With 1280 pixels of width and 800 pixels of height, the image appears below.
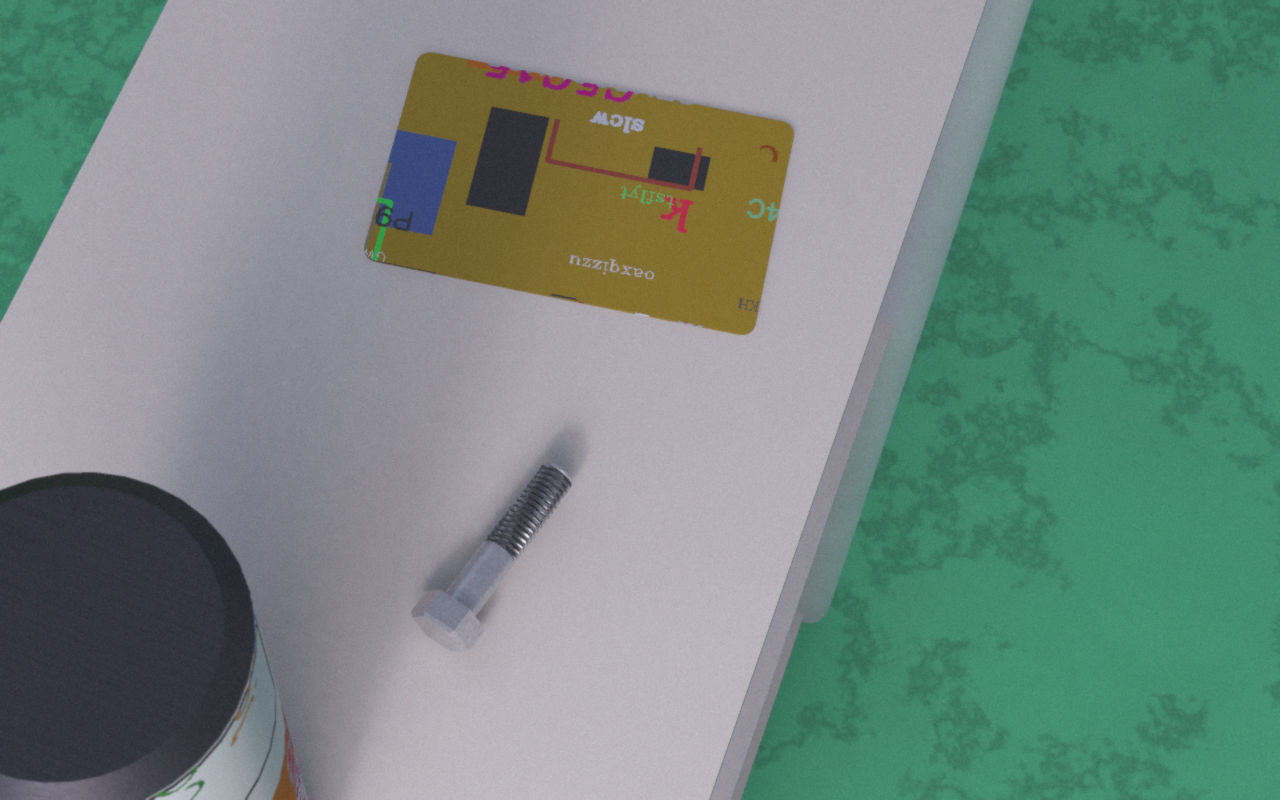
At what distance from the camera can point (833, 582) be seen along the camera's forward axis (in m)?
1.103

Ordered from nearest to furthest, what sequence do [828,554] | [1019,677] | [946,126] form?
[946,126] → [828,554] → [1019,677]

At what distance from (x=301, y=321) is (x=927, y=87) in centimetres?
15.0

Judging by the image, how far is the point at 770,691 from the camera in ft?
3.673

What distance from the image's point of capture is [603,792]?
1.601ft

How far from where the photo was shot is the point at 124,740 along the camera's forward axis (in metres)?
0.350

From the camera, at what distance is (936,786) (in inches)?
43.91

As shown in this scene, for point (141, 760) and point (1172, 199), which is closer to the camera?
point (141, 760)

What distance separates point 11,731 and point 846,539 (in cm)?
72.6

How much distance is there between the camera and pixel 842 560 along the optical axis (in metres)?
1.081

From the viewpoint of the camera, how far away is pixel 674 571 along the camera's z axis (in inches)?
20.00

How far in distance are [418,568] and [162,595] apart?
0.148 meters

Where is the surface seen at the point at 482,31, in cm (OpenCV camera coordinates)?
(-3.6, -8.3, 56.0)

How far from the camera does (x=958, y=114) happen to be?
29.14 inches

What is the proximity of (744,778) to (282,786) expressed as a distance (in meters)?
0.707

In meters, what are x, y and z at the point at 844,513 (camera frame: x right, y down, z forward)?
(0.084, 0.047, 1.024)

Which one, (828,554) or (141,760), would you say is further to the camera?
(828,554)
